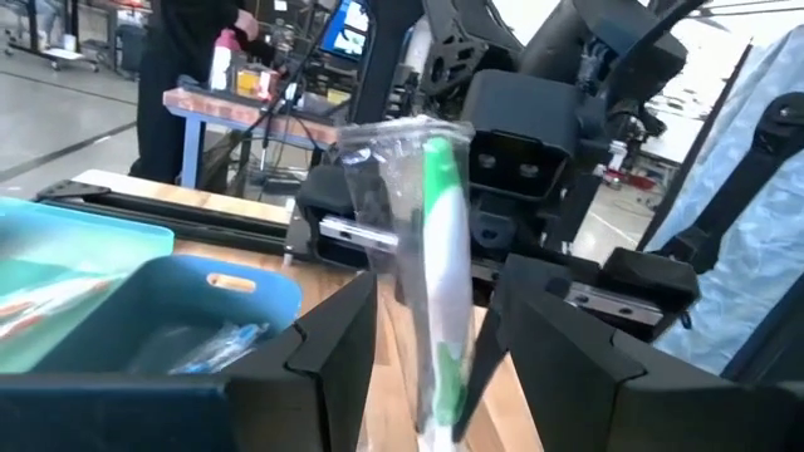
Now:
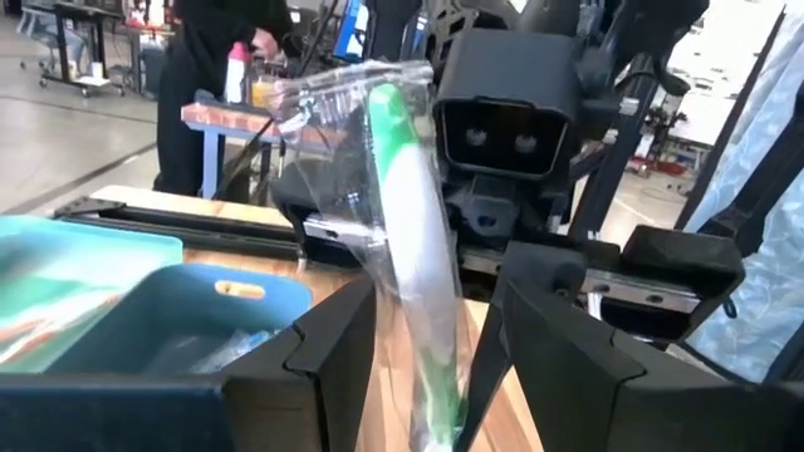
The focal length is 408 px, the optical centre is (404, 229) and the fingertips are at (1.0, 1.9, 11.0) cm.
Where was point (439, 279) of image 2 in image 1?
[459, 290]
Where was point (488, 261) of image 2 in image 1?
[485, 269]
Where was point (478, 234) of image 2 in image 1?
[480, 245]
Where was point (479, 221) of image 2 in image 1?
[483, 234]
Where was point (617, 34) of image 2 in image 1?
[611, 85]
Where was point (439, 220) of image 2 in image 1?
[466, 242]
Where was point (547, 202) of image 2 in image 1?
[540, 221]
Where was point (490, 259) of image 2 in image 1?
[487, 267]
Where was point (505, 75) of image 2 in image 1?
[519, 115]
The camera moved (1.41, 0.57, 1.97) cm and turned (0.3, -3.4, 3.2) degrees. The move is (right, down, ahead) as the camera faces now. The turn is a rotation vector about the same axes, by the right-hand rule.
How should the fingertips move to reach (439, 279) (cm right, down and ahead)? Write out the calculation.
Match in image 1: (459, 290)
Lens distortion: small
Without the rotation = (459, 290) rotated by (-0.3, 3.4, -3.2) degrees = (487, 289)
Disparity in x = 487 - 439 = 48 px
Pixels from centre = 487 - 404 = 83 px
Depth = (focal length × move right - pixels from centre × move ahead) / disparity = (408 × 1.41 - 83 × 1.97) / 48 = (575.28 - 163.51) / 48 = 411.77 / 48 = 8.6 cm
Right of the camera = (x - centre x) × depth / focal length = (439 - 404) × 8.6 / 408 = 0.7 cm
Down from the camera = (y - centre y) × depth / focal length = (279 - 229) × 8.6 / 408 = 1.1 cm
Offset = (right, down, depth) - fingertips = (0.7, 1.1, 8.6) - (1.0, 1.9, 11.0) = (-0.3, -0.8, -2.4) cm
Between the fingers? maybe
